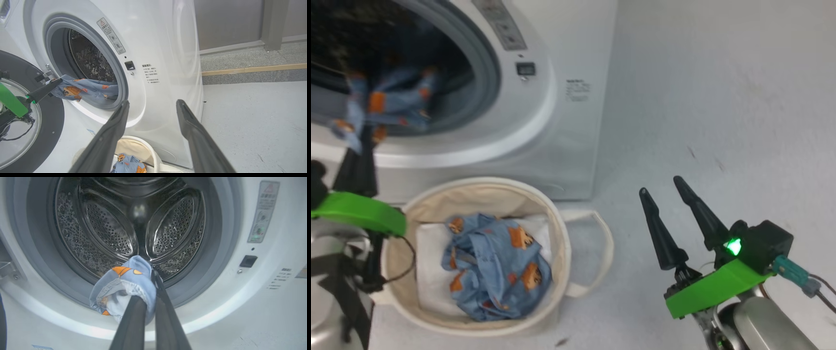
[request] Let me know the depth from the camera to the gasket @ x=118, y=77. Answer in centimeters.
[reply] 32.1 cm
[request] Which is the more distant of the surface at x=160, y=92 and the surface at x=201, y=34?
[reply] the surface at x=201, y=34
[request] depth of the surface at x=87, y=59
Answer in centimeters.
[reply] 47.4 cm
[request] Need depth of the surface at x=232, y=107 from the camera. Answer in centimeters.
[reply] 65.4 cm
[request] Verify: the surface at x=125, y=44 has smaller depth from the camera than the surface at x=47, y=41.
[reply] yep
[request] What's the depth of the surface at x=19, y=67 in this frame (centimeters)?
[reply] 37.5 cm
